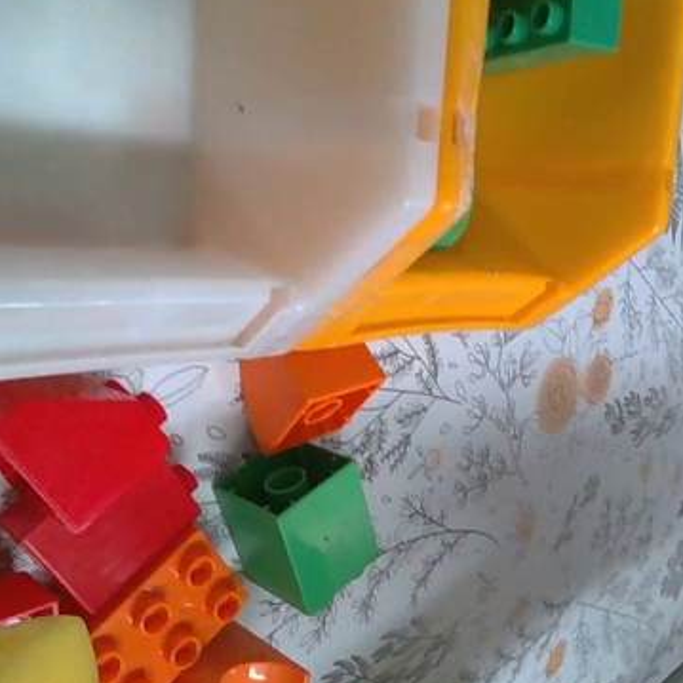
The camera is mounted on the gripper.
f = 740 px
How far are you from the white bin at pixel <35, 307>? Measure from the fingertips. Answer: Distance from the claw tips to the white bin at pixel <35, 307> is estimated at 3.7 inches.
